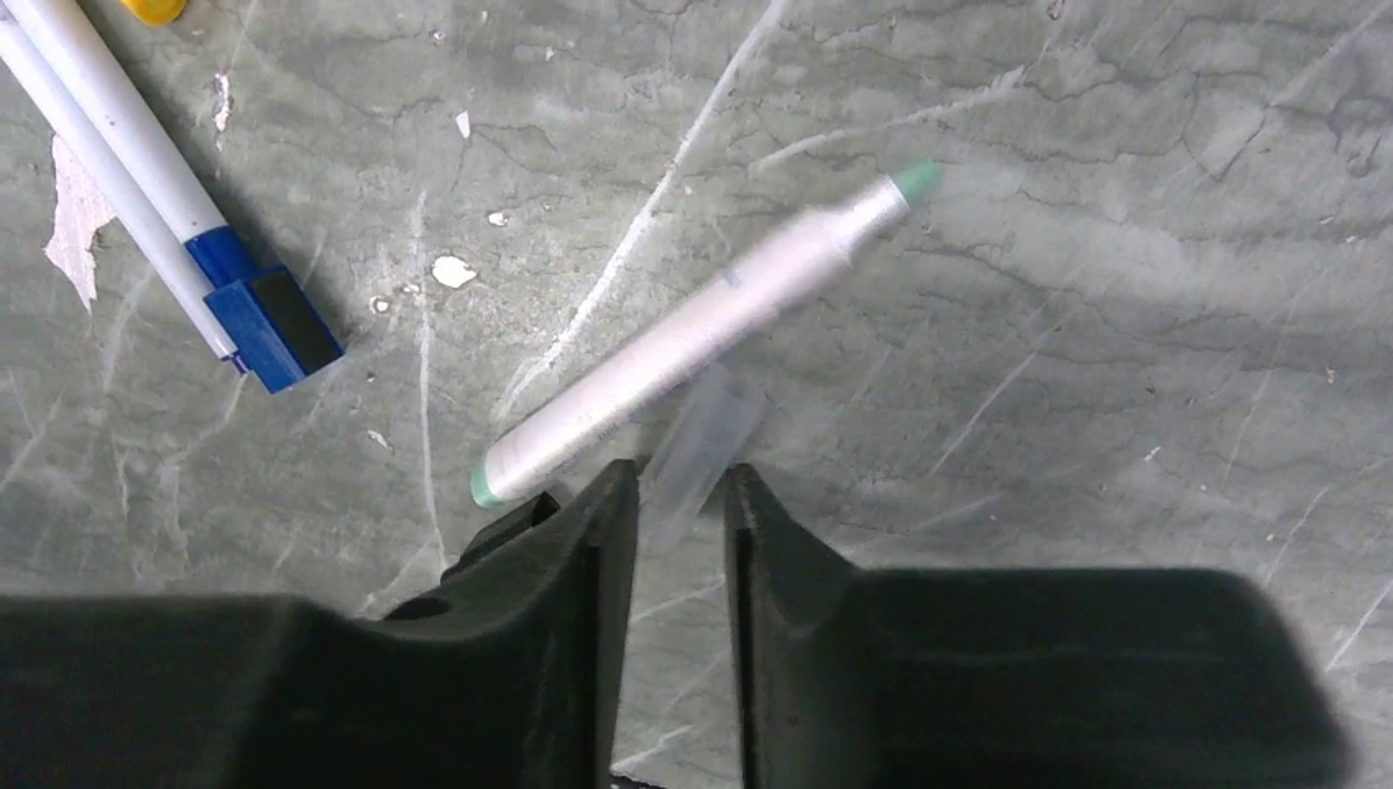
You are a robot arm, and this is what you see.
A grasp on the blue cap located at [263, 311] requires a jaw opening of about 0.6 inches.
The estimate for the length of the blue cap located at [263, 311] is 1.3 inches.
The distance from the camera to the blue cap located at [263, 311] is 5.5 inches.
